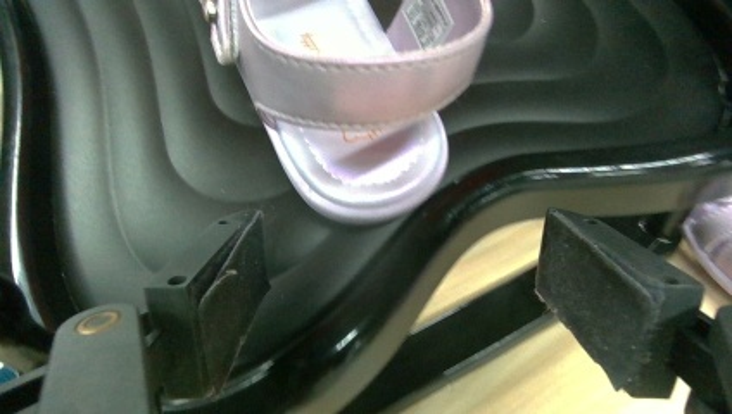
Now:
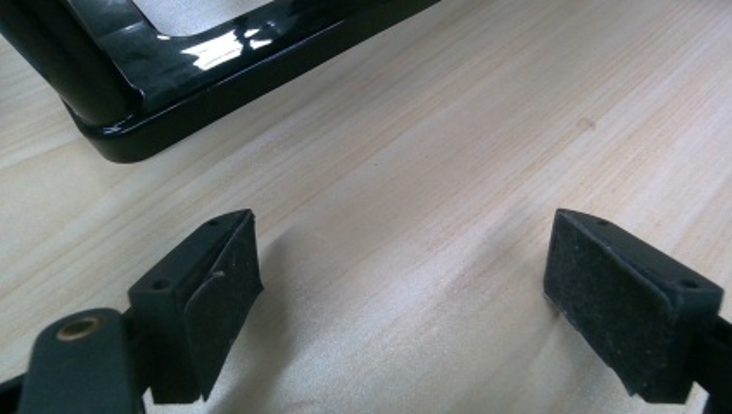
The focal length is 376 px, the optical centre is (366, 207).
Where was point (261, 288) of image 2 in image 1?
on the gripper
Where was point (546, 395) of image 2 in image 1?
out of view
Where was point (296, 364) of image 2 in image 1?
out of view
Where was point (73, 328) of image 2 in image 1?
on the gripper
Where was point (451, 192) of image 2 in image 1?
out of view
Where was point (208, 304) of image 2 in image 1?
on the gripper
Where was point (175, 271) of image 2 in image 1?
on the gripper
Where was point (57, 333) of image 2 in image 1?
on the gripper
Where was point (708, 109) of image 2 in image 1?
out of view
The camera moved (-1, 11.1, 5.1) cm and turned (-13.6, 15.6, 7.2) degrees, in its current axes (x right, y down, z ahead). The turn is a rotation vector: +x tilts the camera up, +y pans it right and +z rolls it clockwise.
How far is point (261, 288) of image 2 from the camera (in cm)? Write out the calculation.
Same point in image 1: it moves with the camera, so can't triangulate
Estimated depth ≈ 10.2 cm
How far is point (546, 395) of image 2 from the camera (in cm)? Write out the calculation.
Same point in image 1: out of view, so can't triangulate
Estimated depth ≈ 9.1 cm
